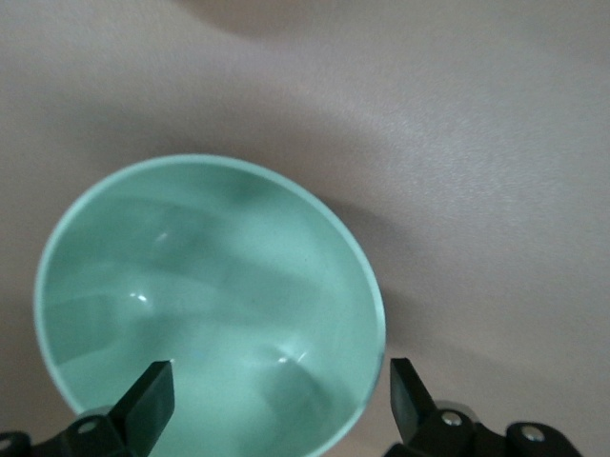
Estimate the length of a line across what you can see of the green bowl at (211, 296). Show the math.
Actual size: about 14.6 cm
Edges: (34, 306), (383, 306)
Size in pixels = 383 - 34 = 349 px
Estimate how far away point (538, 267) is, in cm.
17.9
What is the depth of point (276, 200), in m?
0.172
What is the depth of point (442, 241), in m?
0.180
